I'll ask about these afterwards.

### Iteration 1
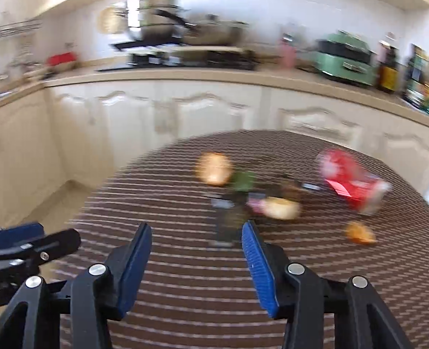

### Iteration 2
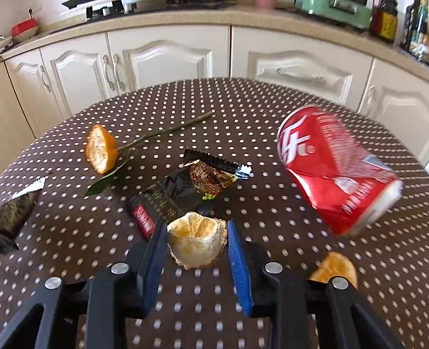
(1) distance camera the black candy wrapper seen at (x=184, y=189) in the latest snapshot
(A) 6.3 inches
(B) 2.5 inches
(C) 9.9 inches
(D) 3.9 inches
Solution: (A)
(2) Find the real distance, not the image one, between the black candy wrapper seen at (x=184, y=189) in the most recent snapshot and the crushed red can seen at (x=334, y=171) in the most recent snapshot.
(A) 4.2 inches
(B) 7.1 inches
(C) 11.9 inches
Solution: (A)
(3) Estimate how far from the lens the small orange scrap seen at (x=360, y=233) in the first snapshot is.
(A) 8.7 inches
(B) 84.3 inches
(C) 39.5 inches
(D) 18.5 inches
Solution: (A)
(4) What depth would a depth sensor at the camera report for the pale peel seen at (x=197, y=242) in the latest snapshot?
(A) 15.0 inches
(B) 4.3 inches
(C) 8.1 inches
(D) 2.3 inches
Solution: (B)
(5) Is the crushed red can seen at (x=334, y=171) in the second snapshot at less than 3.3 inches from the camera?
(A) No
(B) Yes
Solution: (A)
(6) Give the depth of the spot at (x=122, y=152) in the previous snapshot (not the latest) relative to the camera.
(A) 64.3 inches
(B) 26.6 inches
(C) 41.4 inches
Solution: (C)
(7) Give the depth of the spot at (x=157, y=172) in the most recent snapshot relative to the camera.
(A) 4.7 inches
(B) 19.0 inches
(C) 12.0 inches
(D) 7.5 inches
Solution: (D)
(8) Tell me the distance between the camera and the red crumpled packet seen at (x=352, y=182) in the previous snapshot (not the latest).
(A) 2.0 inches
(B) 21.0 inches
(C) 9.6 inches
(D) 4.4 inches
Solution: (C)
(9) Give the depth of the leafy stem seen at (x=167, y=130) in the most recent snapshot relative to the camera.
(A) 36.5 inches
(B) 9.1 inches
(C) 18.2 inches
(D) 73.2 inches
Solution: (B)
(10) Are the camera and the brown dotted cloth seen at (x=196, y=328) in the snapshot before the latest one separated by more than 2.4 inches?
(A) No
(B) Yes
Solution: (B)
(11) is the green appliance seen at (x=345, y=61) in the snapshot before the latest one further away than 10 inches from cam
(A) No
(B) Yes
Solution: (B)
